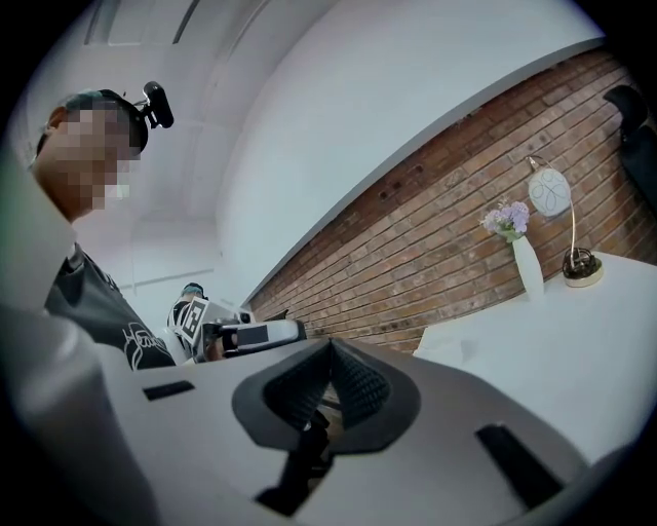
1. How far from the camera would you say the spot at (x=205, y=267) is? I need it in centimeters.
208.3 centimeters
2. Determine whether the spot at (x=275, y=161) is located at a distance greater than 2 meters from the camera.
nope
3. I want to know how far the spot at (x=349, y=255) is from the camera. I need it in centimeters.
85.6 centimeters
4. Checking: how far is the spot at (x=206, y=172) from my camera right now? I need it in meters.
1.633 meters
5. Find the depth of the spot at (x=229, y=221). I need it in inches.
71.7 inches
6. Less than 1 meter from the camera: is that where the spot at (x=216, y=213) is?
nope
